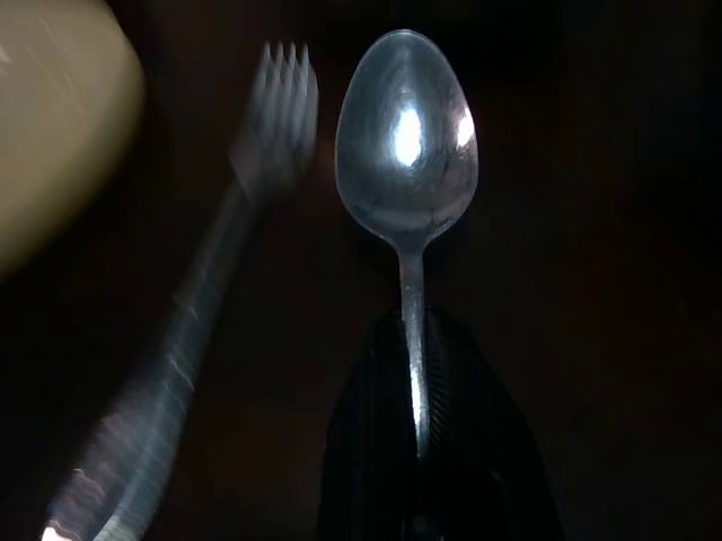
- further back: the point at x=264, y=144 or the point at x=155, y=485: The point at x=264, y=144.
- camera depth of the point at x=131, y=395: 11 centimeters.
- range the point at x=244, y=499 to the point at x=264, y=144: 11 centimeters.
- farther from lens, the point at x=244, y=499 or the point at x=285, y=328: The point at x=285, y=328.
